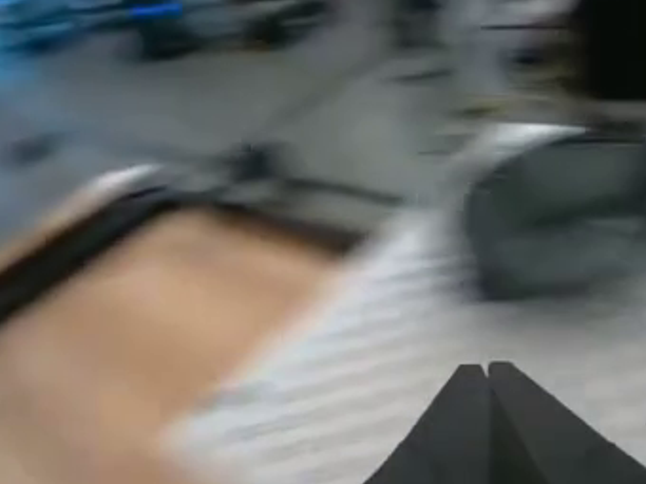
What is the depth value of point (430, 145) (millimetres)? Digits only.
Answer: 2474
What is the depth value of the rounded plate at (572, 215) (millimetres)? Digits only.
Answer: 196
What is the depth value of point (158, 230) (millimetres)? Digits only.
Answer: 668
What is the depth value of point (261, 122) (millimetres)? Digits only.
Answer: 3307
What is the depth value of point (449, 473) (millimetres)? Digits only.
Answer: 63
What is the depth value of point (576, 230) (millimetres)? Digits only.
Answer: 189
